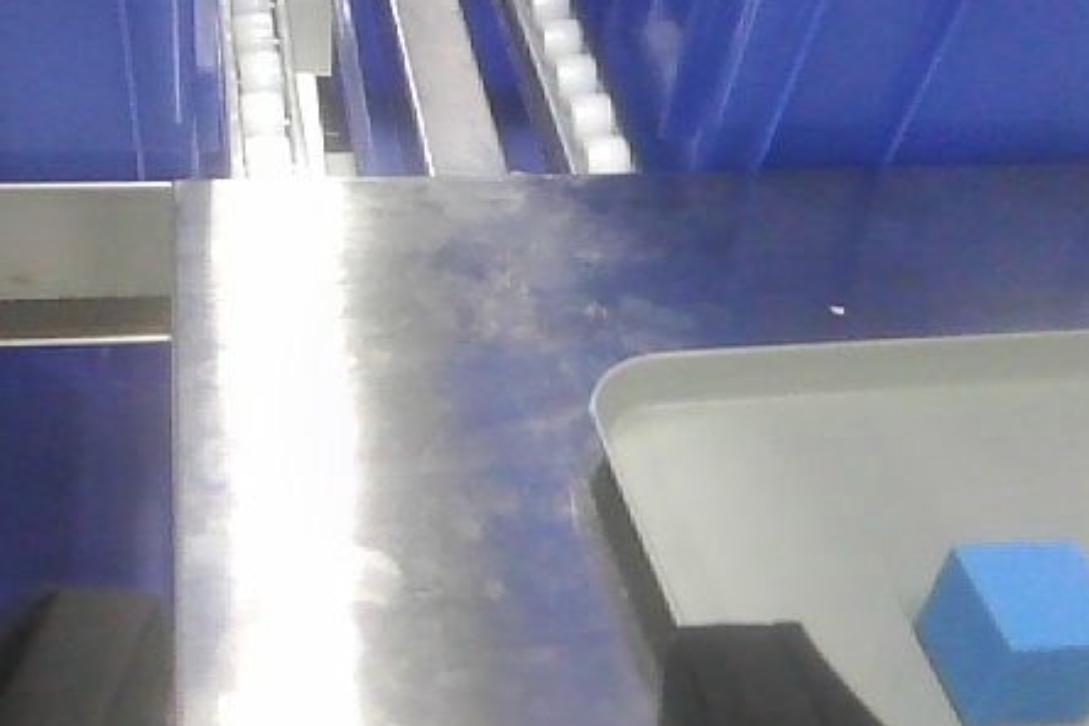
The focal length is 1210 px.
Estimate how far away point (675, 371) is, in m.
0.420
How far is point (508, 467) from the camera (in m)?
0.402
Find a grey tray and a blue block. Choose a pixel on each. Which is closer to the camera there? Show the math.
Grey tray: at (800, 481), depth ≈ 40.0 cm
Blue block: at (1024, 629), depth ≈ 30.9 cm
Comparison: 30.9 < 40.0
Answer: blue block
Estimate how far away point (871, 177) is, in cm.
55.9
